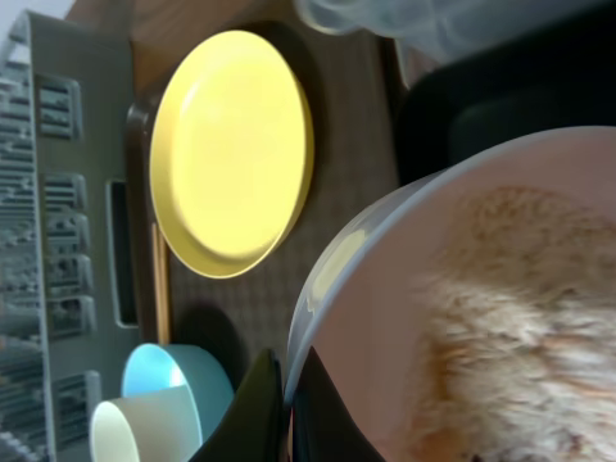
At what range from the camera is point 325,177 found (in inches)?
10.63

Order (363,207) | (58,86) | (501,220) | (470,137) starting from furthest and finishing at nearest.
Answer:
(58,86) > (363,207) > (470,137) > (501,220)

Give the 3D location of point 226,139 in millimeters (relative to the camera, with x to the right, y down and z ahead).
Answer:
(-64, -72, 324)

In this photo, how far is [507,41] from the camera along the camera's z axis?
0.17 meters

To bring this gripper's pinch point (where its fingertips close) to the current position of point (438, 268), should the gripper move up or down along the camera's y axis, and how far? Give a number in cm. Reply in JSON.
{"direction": "up", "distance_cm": 2.3}

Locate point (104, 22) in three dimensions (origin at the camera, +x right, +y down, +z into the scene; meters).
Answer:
(-0.242, -0.248, 0.475)

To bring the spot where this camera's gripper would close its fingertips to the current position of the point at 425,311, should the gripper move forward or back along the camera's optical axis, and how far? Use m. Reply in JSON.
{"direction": "forward", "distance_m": 0.038}

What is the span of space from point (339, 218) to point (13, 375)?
0.62 meters

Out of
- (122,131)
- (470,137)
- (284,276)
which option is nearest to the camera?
(470,137)

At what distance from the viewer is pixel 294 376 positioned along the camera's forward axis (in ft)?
0.26

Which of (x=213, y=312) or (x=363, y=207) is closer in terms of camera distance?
(x=363, y=207)

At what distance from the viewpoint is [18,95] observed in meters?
0.50

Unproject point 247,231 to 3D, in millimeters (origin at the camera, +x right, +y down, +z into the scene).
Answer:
(-46, 0, 312)

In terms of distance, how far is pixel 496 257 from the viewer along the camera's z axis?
0.430 ft

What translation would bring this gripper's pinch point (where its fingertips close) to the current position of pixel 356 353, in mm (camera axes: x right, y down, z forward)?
(21, 2, 29)

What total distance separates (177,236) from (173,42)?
0.608 ft

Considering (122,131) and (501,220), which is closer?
(501,220)

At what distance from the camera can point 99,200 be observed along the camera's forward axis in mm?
397

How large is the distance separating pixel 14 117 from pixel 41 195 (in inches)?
9.75

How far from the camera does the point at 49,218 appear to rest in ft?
1.20

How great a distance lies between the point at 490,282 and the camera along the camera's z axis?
134mm

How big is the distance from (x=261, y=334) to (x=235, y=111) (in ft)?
0.56

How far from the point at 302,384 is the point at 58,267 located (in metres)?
0.37

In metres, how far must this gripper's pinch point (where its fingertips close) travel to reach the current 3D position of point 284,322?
0.20

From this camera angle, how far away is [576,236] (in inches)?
5.05

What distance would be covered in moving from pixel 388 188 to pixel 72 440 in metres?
0.35

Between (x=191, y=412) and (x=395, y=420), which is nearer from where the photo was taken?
(x=395, y=420)
